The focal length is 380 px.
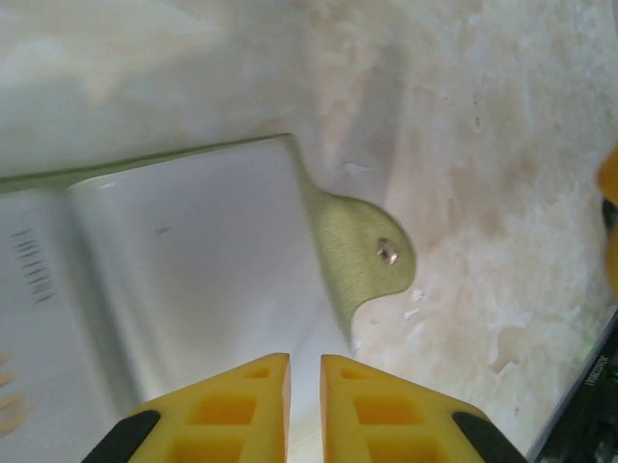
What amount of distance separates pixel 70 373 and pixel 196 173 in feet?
0.214

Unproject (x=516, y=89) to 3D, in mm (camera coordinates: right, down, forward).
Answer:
(151, -103, 266)

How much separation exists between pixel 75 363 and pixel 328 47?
0.153 metres

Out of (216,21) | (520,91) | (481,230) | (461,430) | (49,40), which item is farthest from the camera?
(520,91)

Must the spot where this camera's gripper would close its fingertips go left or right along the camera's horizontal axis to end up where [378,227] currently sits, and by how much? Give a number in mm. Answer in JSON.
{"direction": "right", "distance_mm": 33}

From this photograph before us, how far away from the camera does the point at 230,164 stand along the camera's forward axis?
12.6 centimetres

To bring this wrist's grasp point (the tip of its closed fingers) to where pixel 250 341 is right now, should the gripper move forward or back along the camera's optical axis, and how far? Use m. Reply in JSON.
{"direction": "forward", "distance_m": 0.031}

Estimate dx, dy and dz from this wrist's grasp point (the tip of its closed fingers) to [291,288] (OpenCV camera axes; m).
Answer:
(-0.005, -0.015, 0.041)

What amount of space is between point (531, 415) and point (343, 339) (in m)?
0.193

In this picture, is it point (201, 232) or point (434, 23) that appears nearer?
point (201, 232)

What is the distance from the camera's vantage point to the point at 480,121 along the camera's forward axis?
23.6 centimetres

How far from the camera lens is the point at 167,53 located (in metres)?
0.126

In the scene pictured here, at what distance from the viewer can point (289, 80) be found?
0.154m

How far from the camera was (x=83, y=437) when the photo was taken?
0.098 m

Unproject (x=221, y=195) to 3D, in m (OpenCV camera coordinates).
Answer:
(-0.026, -0.013, 0.123)

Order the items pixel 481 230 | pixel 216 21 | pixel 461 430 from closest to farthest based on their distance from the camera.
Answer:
pixel 461 430 < pixel 216 21 < pixel 481 230

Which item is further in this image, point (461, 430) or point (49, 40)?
point (49, 40)

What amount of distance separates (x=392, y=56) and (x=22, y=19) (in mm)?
154

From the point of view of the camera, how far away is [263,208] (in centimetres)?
13.1

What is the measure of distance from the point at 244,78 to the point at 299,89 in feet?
0.083

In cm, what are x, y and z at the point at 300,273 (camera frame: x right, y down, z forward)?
(-0.1, 1.4, 13.8)

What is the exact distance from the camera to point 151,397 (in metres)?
0.107

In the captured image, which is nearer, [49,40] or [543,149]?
[49,40]

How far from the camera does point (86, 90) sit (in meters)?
0.111

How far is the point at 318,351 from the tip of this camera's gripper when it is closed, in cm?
4.7

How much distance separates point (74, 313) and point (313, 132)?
0.109 metres

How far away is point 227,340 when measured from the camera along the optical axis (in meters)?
0.121
